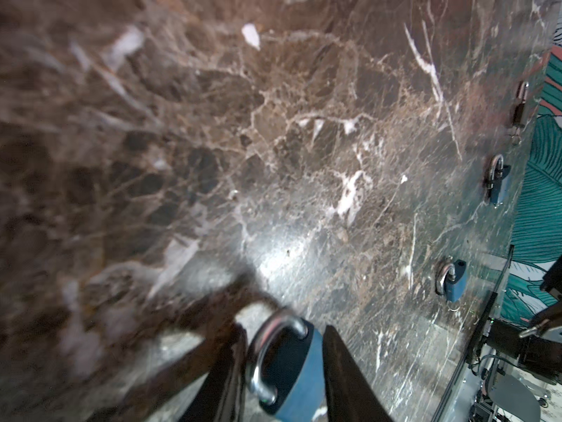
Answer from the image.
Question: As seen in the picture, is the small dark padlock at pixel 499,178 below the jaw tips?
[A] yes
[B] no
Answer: B

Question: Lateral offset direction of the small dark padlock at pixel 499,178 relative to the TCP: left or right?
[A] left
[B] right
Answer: B

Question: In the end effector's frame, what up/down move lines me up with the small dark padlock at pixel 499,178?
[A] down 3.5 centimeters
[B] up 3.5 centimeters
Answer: A

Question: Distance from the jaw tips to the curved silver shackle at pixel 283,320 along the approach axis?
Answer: 0.7 centimeters

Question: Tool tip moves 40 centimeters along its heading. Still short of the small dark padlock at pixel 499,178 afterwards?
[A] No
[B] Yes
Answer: A

